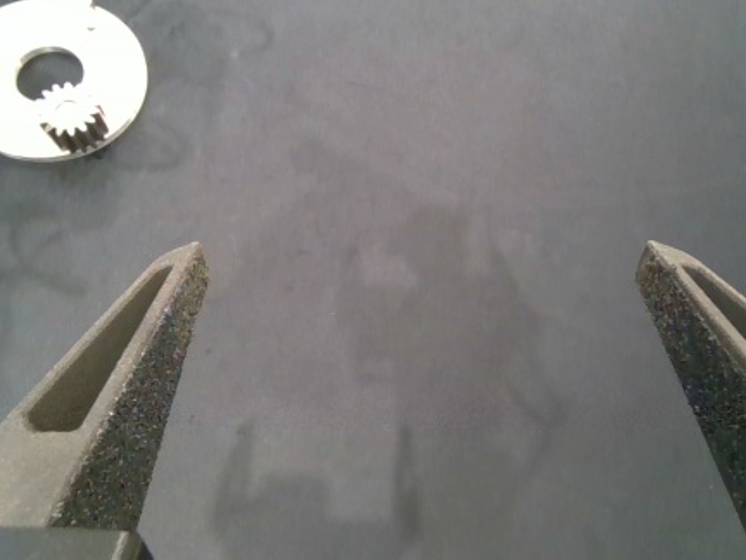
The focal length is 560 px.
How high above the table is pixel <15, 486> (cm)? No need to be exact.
31 centimetres

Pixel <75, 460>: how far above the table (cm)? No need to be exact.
31 centimetres

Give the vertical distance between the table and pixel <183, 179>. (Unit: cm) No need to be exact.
0 centimetres

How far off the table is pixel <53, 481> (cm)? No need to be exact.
31 centimetres

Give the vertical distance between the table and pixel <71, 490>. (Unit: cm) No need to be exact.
31 centimetres

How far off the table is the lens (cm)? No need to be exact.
39 centimetres

